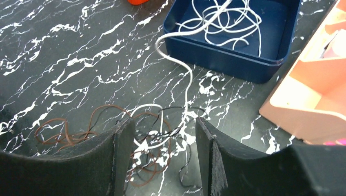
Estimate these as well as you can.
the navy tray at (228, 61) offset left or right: Right 9.1cm
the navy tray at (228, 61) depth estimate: 25.9cm
